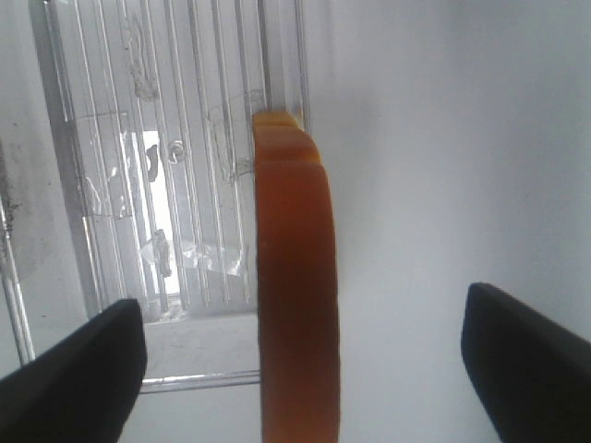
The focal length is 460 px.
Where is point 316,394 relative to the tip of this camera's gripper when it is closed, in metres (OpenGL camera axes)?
(0.005, -0.018, 0.000)

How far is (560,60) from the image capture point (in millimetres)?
238

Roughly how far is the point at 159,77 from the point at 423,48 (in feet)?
0.44

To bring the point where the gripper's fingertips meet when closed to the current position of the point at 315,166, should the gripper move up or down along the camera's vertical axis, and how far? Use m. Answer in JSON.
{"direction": "up", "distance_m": 0.042}

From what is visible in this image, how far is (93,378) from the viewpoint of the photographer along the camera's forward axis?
93 millimetres

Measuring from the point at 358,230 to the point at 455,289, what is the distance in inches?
2.61

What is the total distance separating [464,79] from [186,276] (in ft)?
0.59

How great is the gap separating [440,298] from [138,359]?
0.19 meters

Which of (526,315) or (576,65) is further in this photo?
(576,65)

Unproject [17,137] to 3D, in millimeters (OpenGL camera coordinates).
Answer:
(-139, 34, -233)

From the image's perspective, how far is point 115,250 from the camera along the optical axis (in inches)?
9.76

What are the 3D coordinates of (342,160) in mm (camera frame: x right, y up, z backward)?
(25, 23, -244)

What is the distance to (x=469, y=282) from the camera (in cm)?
26.2

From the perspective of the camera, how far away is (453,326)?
10.54 inches

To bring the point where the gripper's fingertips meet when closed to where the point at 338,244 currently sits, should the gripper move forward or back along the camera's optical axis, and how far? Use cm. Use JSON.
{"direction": "forward", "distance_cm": 13.4}

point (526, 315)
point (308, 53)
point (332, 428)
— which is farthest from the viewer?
point (308, 53)

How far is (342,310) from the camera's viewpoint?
0.862ft

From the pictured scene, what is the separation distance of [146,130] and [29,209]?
75 millimetres

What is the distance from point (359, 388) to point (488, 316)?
187 millimetres

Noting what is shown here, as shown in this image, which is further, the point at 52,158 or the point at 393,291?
the point at 393,291

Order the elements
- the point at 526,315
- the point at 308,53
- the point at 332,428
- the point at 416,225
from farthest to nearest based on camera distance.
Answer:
1. the point at 416,225
2. the point at 308,53
3. the point at 332,428
4. the point at 526,315

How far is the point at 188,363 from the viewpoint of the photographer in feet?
0.87

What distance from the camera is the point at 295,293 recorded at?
0.12m

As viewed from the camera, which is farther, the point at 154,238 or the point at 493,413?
the point at 154,238

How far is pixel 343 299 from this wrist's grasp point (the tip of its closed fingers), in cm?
14.5

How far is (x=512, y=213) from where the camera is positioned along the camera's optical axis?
25.5cm

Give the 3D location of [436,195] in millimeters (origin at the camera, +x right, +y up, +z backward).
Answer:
(76, 5, -251)
